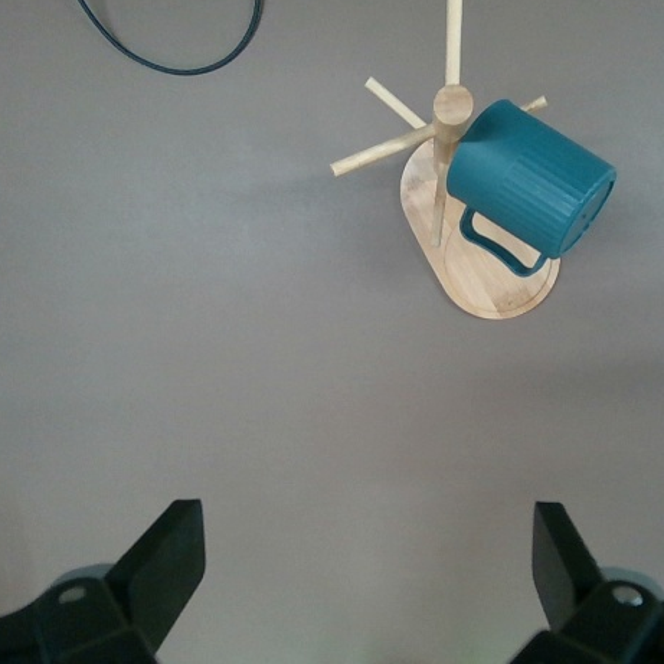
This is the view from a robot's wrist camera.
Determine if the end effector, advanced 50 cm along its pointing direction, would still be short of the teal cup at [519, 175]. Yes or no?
No.

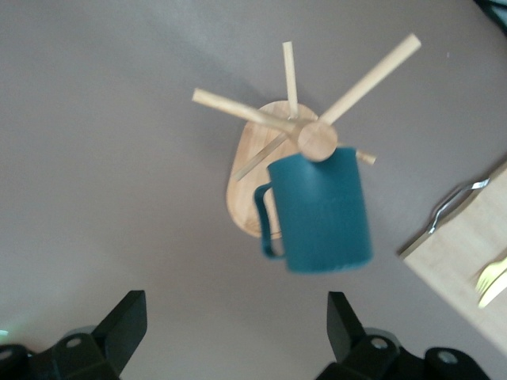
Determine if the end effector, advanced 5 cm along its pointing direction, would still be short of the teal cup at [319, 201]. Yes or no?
Yes.

